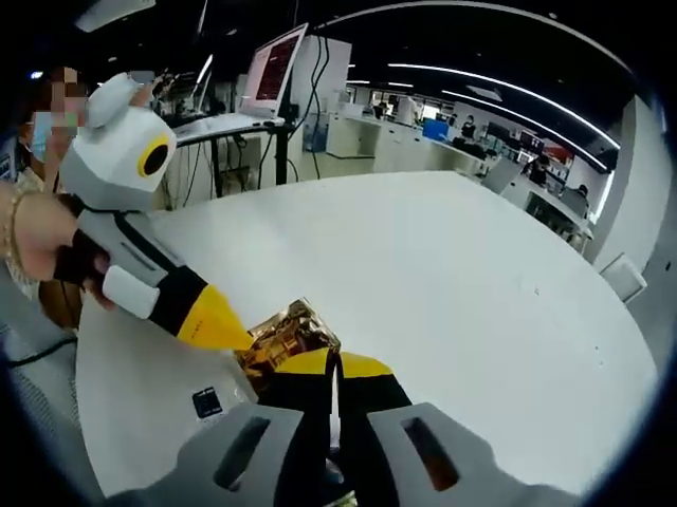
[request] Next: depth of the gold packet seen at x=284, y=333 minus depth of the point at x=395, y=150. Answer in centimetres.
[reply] -231.6 centimetres, approximately.
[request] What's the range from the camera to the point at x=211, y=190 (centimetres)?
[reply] Close to 151.3 centimetres.
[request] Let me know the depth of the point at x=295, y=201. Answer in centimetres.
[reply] It's about 39.3 centimetres away.
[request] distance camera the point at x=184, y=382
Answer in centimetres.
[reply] Depth: 12.7 centimetres.
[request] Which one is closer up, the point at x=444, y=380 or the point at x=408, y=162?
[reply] The closer one is the point at x=444, y=380.
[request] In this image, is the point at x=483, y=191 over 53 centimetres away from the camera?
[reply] Yep.
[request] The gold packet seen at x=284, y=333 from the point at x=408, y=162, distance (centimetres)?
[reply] Around 263.2 centimetres.
